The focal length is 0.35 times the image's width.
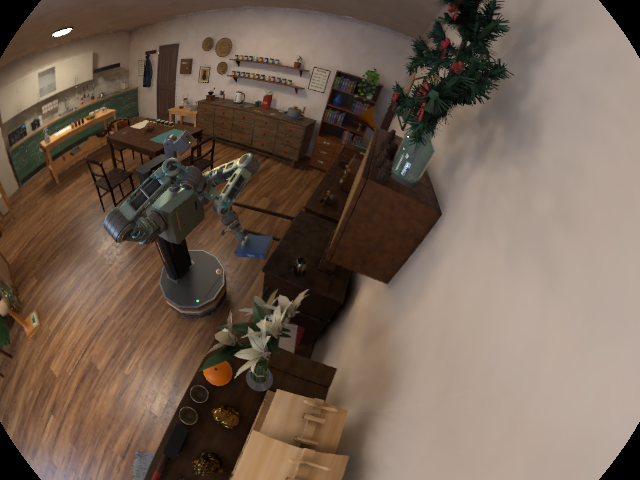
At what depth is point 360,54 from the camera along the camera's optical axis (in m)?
2.50

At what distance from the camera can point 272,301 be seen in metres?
0.52

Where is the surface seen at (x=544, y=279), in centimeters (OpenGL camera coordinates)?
(24.2, -4.3, -14.8)

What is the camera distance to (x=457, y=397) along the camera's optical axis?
19.6cm

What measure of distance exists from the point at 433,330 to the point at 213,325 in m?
1.70

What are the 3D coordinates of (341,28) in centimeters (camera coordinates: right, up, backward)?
(32.6, 321.1, -226.6)

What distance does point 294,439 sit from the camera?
0.29m

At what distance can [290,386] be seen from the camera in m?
0.58

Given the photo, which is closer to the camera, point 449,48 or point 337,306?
point 449,48

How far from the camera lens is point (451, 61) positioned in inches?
12.78

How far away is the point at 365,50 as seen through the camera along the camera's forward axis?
2435 mm

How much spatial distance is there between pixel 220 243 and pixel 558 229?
2.38m

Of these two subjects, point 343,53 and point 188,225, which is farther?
point 343,53

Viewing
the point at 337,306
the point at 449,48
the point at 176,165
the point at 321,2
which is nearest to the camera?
the point at 449,48

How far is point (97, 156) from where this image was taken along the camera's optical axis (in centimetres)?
253.2

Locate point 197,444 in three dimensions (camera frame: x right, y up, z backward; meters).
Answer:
(-0.348, -0.580, -0.366)

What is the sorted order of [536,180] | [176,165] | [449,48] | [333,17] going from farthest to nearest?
[333,17], [176,165], [449,48], [536,180]

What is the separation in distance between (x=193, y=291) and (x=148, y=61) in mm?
5818

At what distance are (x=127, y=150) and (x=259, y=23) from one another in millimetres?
3343

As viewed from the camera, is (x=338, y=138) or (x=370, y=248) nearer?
(x=370, y=248)

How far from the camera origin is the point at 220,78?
3193mm

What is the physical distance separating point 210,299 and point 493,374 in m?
1.66

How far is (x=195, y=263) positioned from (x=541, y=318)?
6.354ft
